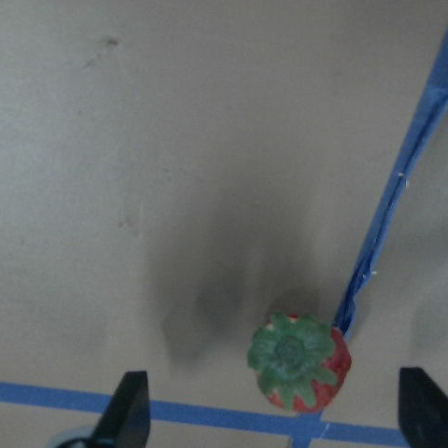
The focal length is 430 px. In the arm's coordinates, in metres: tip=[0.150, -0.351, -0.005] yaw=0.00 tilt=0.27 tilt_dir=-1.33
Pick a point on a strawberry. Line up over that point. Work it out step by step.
Strawberry: at (300, 358)
Going straight down, the gripper lands at: (270, 375)
Gap right in the picture ≈ 0.005 m
Gap up in the picture ≈ 0.027 m
Picture right, in the arm's axes = (cos(yaw), sin(yaw)) = (cos(0.00), sin(0.00)) = (1.000, 0.000)
Picture up, in the arm's axes = (-sin(yaw), cos(yaw)) = (0.000, 1.000)
Move = gap right × picture right + gap up × picture up = 0.005 × (1.000, 0.000) + 0.027 × (0.000, 1.000) = (0.005, 0.027) m
Goal = tip + move = (0.150, -0.351) + (0.005, 0.027) = (0.155, -0.324) m
Distance to move = √(0.005² + 0.027²) = 0.027 m
Lined up before moving (within 0.02 m)? 0.027 ≥ 0.02, so no
